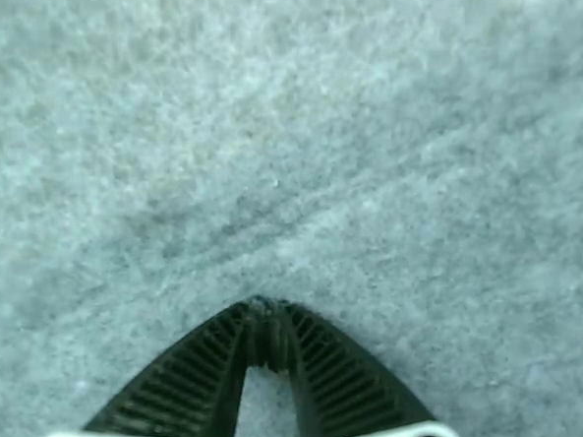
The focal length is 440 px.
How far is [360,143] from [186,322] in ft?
0.214

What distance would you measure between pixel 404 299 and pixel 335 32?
0.217ft

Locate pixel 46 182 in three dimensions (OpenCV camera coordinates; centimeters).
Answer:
(-6.2, -0.9, 11.4)

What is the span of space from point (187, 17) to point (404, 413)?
95 mm

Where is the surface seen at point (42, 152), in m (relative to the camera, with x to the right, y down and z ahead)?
(-0.062, -0.016, 0.112)

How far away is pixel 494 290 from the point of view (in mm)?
109

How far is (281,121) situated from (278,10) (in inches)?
0.95

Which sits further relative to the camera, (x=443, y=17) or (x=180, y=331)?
(x=180, y=331)

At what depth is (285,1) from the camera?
9.9 centimetres

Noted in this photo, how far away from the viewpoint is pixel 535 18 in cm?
9.5

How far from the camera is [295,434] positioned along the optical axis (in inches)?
4.88

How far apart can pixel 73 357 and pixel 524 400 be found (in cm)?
12.3

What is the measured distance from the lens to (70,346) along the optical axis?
12.4 cm

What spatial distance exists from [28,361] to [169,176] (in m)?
0.069

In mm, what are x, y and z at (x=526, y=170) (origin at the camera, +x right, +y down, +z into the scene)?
(55, -11, 103)

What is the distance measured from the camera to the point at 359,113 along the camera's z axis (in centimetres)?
10.3

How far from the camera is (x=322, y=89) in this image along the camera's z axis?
10.3 cm

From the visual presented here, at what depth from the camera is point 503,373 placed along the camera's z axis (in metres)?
0.114

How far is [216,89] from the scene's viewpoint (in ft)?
0.344
